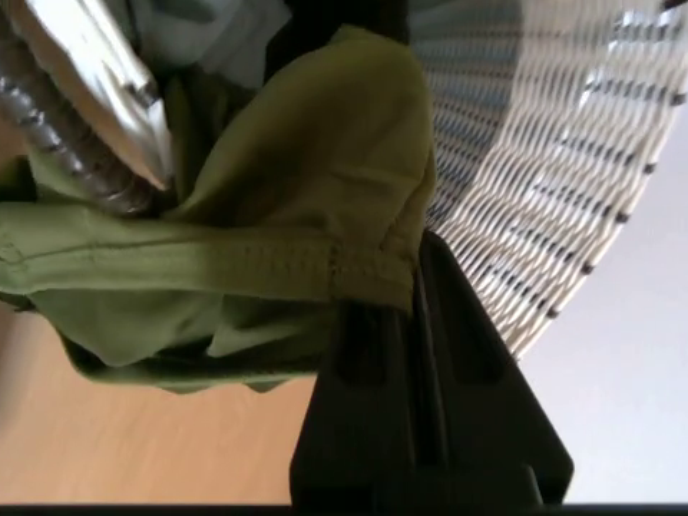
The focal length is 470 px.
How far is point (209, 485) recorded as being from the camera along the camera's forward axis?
78.0 centimetres

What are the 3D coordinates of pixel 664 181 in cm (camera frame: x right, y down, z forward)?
(46.0, -11.0, 64.5)

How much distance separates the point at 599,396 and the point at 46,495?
0.789m

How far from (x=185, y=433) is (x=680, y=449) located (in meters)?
0.710

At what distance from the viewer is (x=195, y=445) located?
0.742 meters

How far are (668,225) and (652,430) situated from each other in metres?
0.288

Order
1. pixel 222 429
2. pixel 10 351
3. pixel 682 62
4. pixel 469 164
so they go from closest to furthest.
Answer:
pixel 682 62 < pixel 469 164 < pixel 10 351 < pixel 222 429

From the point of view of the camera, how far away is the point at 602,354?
67.6cm

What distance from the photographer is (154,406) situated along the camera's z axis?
0.682m

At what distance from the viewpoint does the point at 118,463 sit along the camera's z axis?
0.687 meters

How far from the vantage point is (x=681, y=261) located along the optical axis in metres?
0.619

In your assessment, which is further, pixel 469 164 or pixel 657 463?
pixel 657 463

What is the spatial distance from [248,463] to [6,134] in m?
0.614

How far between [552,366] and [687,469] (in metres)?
0.212

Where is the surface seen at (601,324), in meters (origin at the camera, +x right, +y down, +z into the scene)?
(0.389, 0.101, 0.685)

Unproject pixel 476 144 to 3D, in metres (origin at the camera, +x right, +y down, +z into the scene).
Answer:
(0.121, -0.104, 0.418)

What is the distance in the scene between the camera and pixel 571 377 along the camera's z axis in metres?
0.698

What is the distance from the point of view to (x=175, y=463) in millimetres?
736

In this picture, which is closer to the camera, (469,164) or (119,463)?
(469,164)

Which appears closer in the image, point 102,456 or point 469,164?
point 469,164

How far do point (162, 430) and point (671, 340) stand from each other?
0.740 metres

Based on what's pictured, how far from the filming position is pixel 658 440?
62.2cm

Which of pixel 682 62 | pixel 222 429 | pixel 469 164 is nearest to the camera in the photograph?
pixel 682 62
